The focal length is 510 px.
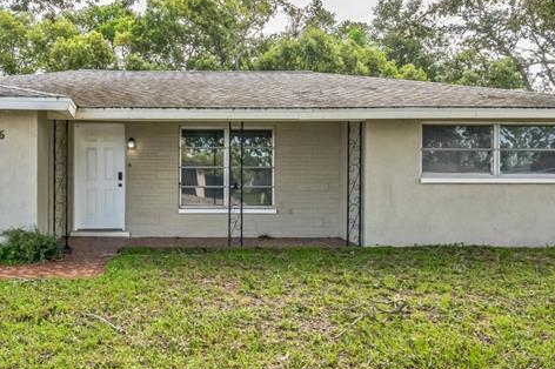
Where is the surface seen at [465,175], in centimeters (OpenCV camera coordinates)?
(313, -15, 954)

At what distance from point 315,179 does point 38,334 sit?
22.8ft

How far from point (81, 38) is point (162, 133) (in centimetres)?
1434

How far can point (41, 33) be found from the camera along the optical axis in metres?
22.9

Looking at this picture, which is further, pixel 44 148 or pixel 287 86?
pixel 287 86

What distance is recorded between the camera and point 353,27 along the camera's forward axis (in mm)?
31419

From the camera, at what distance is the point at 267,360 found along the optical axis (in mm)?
3880

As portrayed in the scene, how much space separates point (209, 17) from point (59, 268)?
1840 cm

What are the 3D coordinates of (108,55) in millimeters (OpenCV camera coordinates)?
(-7551, -5710, 21529)

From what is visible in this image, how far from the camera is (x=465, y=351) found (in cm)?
429

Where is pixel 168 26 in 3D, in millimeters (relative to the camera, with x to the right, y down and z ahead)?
(-5034, -7163, 22459)

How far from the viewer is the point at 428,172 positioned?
31.0ft

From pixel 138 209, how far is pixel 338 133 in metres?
4.20

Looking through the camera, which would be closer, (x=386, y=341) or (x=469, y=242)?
(x=386, y=341)

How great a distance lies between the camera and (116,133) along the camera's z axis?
377 inches

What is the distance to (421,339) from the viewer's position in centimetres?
450

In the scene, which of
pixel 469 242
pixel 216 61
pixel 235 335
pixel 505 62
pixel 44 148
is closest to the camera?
pixel 235 335

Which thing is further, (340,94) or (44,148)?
(340,94)

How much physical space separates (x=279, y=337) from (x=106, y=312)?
172cm

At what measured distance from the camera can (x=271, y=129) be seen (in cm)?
1005

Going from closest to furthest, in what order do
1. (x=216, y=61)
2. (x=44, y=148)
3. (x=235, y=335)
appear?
(x=235, y=335)
(x=44, y=148)
(x=216, y=61)

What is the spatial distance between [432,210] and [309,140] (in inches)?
100.0

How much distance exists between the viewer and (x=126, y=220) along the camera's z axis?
962 centimetres
